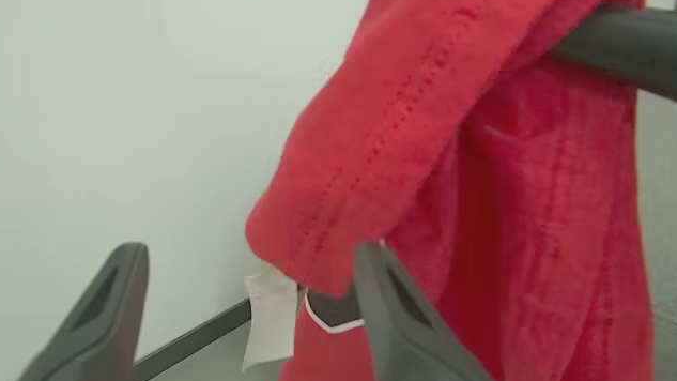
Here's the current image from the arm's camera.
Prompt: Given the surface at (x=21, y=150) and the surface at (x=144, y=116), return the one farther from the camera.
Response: The surface at (x=144, y=116)

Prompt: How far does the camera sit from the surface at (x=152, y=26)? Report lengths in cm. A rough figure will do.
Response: 65 centimetres

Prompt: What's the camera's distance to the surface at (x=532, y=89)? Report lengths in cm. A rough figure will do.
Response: 17 centimetres

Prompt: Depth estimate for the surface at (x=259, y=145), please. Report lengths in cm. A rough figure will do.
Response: 83 centimetres

